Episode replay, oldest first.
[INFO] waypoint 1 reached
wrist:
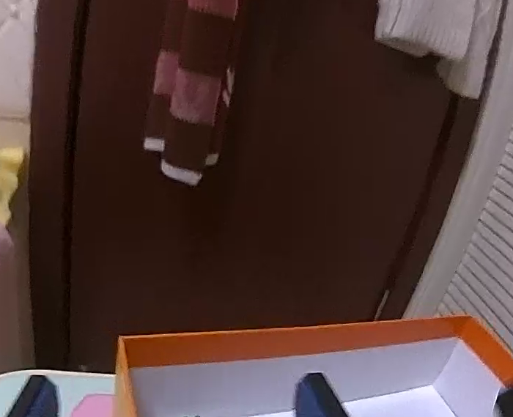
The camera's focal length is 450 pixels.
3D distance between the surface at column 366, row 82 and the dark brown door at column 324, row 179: 0.185 m.
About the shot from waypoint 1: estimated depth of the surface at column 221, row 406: 0.226 m.
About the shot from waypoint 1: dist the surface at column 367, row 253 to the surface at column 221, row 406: 0.710 m.
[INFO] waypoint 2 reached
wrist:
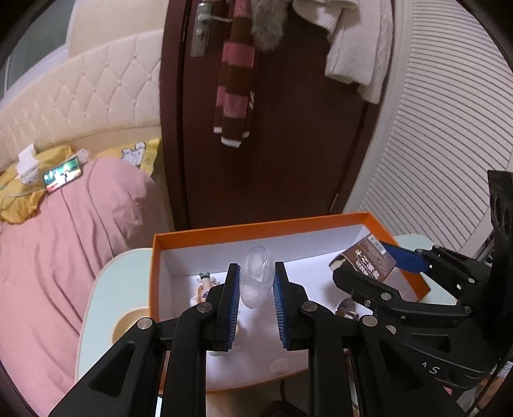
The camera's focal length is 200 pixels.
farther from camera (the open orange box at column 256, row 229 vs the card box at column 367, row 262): The open orange box.
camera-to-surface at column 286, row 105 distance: 0.566 m.
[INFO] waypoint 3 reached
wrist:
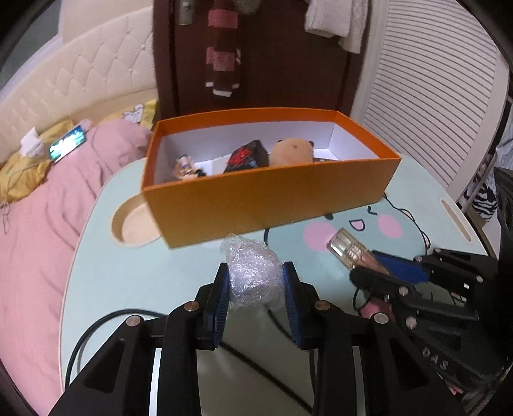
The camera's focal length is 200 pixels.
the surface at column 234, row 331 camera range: 0.116 m.
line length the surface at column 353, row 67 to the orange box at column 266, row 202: 0.819 m.
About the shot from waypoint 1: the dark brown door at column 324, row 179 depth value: 0.795 m.
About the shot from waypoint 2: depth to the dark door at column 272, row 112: 0.578 m.
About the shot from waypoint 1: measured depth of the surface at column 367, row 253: 0.893 m.
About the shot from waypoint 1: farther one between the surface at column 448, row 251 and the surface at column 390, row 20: The surface at column 448, row 251.
